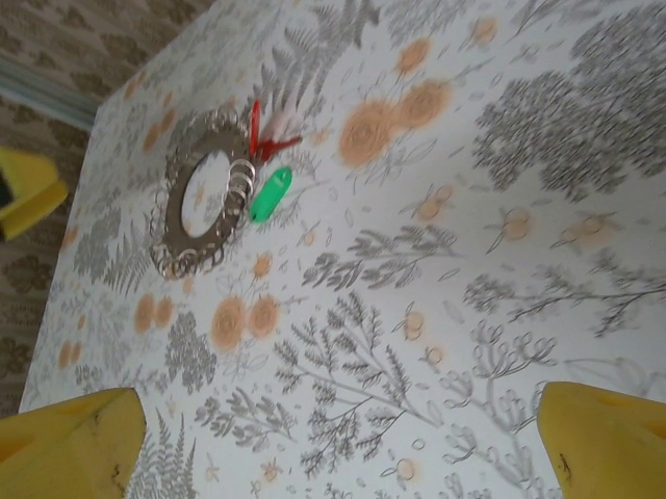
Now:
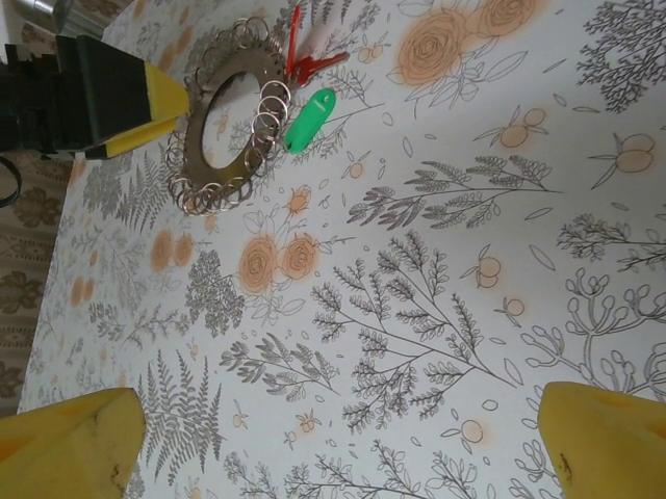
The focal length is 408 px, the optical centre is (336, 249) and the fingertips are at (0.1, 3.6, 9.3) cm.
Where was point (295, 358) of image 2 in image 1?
[260, 410]
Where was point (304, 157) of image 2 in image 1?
[266, 227]
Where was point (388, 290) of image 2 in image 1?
[336, 344]
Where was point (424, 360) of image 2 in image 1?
[365, 406]
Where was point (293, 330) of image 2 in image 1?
[258, 384]
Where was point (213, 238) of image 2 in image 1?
[190, 300]
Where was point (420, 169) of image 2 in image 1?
[359, 238]
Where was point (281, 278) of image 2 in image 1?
[248, 336]
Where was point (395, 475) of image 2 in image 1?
out of view
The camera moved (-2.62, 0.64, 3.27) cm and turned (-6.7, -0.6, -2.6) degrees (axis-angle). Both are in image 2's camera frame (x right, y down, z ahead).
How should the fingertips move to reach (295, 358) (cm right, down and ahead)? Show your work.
Same point in image 1: (260, 410)
Lens distortion: small
Corrected for the turn = (260, 410) rotated by (6.7, 0.6, 2.6) degrees = (261, 354)
Parallax in x = 261 - 295 = -34 px
Pixels from centre = 261 - 336 = -75 px
Depth = (focal length * move right - pixels from centre * move ahead) / parallax = (408 * (-2.62) - (-75) * 3.27) / (-34) = (-1068.96 - (-245.25)) / (-34) = -823.71 / (-34) = 24.2 cm
Right of the camera = (x - centre x) * depth / focal length = (295 - 336) * 24.2 / 408 = -2.4 cm
Down from the camera = (y - centre y) * depth / focal length = (358 - 249) * 24.2 / 408 = 6.5 cm
From the fingertips = (right, down, depth) - fingertips = (-2.4, 6.5, 24.2) - (0.1, 3.6, 9.3) = (-2.5, 2.9, 14.9) cm
Between the fingers? no
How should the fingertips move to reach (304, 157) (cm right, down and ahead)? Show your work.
Same point in image 1: (266, 227)
Lens distortion: small
Corrected for the turn = (266, 227) rotated by (6.7, 0.6, 2.6) degrees = (272, 176)
Parallax in x = 272 - 304 = -32 px
Pixels from centre = 272 - 336 = -64 px
Depth = (focal length * move right - pixels from centre * move ahead) / parallax = (408 * (-2.62) - (-64) * 3.27) / (-32) = (-1068.96 - (-209.28)) / (-32) = -859.68 / (-32) = 26.9 cm
Right of the camera = (x - centre x) * depth / focal length = (304 - 336) * 26.9 / 408 = -2.1 cm
Down from the camera = (y - centre y) * depth / focal length = (157 - 249) * 26.9 / 408 = -6.1 cm
From the fingertips = (right, down, depth) - fingertips = (-2.1, -6.1, 26.9) - (0.1, 3.6, 9.3) = (-2.2, -9.7, 17.6) cm
Between the fingers? no
